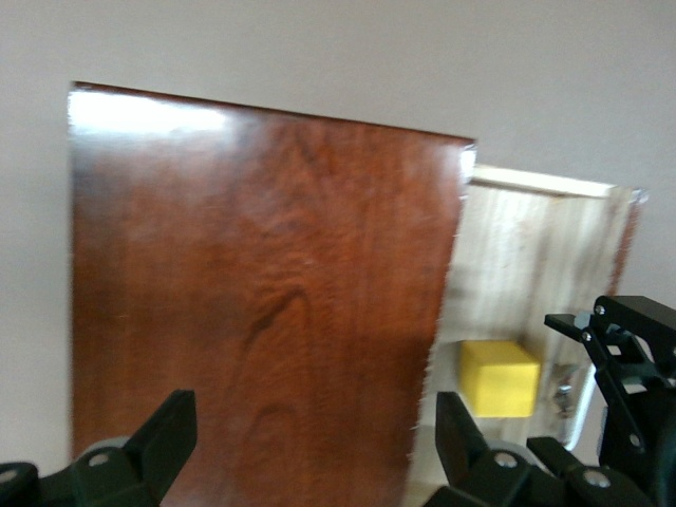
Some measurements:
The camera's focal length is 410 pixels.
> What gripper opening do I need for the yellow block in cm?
6 centimeters.
